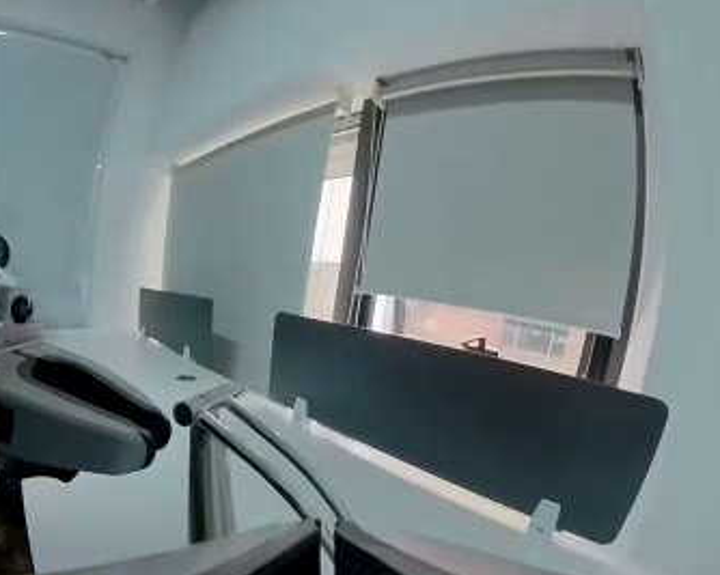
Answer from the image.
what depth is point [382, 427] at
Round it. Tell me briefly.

Its depth is about 24 inches.

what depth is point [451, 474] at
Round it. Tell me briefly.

Its depth is about 20 inches.

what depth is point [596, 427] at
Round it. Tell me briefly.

Its depth is about 15 inches.

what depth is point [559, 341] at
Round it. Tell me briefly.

Its depth is about 37 inches.

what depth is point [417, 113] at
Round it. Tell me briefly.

Its depth is about 38 inches.

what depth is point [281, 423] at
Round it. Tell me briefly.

Its depth is about 28 inches.

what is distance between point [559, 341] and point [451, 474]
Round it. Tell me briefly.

Roughly 25 inches.

